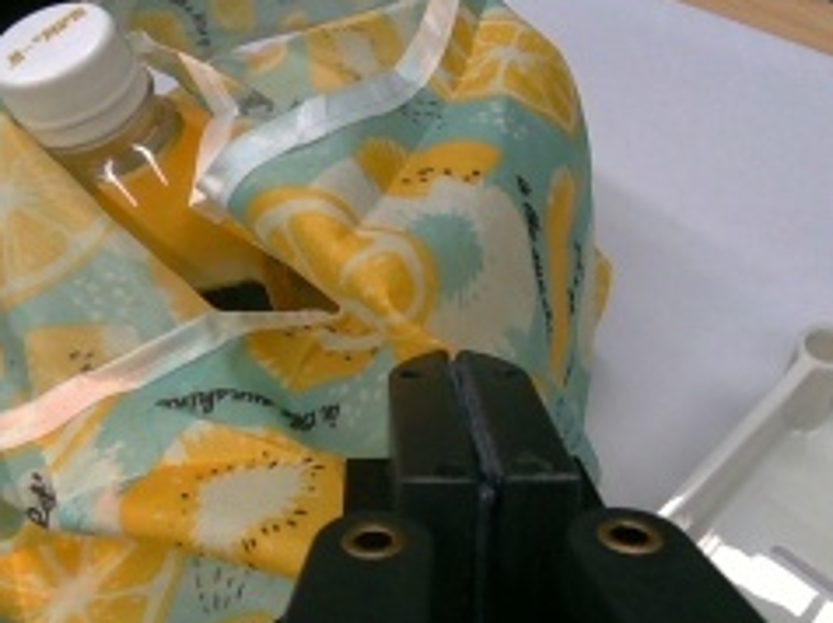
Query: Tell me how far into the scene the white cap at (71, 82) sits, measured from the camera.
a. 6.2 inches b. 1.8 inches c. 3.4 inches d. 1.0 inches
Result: a.
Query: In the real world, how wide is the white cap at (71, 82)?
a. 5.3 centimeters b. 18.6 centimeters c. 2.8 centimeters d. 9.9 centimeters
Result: c.
